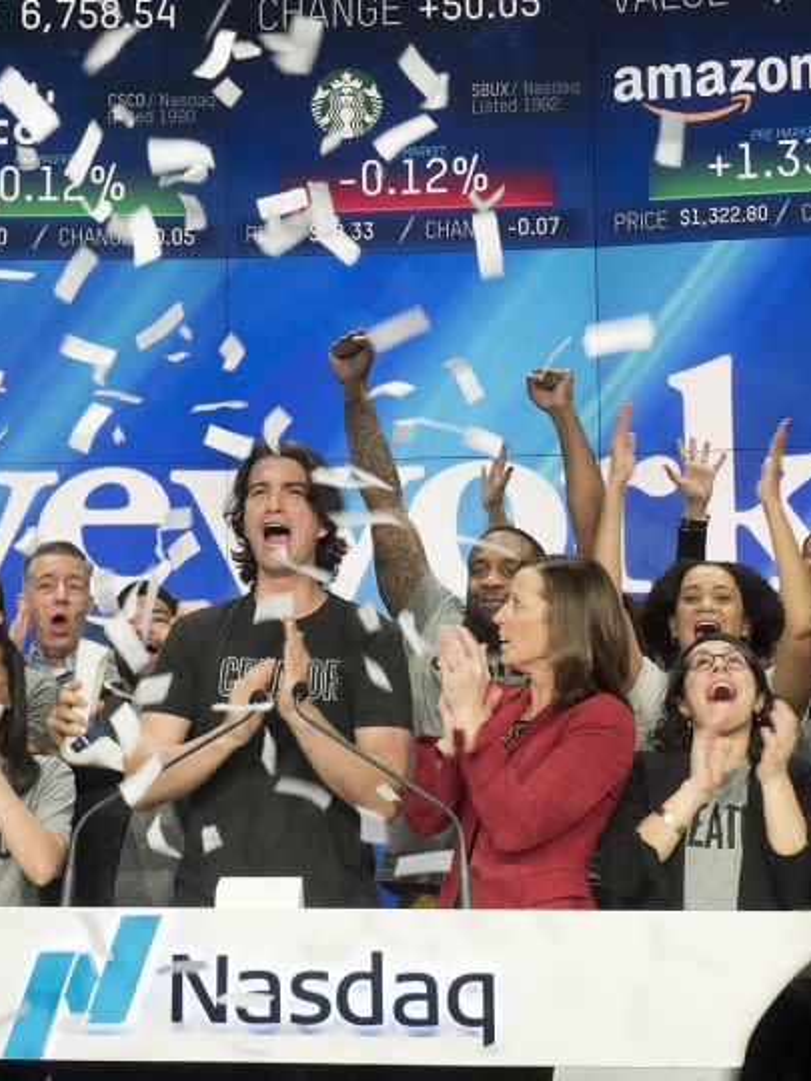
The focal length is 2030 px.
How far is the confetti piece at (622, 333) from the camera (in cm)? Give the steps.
Edge pixels: (581, 343), (655, 329)
Physical size across the line of sight ≈ 21.6 cm
Size in pixels = √((655 − 581)² + (343 − 329)²) = 75 px
Distance = focal length × physical size / size in pixels = 2030 × 21.6 / 75 = 584.6 cm
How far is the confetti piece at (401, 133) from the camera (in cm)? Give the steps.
Edge pixels: (376, 153), (431, 116)
Physical size across the line of sight ≈ 19.4 cm
Size in pixels = √((431 − 376)² + (153 − 116)²) = 66 px
Distance = focal length × physical size / size in pixels = 2030 × 19.4 / 66 = 596.7 cm
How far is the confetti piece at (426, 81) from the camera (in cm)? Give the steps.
Edge pixels: (410, 44), (443, 108)
Physical size across the line of sight ≈ 21.2 cm
Size in pixels = √((443 − 410)² + (108 − 44)²) = 72 px
Distance = focal length × physical size / size in pixels = 2030 × 21.2 / 72 = 597.7 cm
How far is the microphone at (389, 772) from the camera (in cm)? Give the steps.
Edge pixels: (293, 692), (473, 904)
Physical size across the line of sight ≈ 41.5 cm
Size in pixels = √((473 − 293)² + (904 − 692)²) = 278 px
Distance = focal length × physical size / size in pixels = 2030 × 41.5 / 278 = 303.0 cm
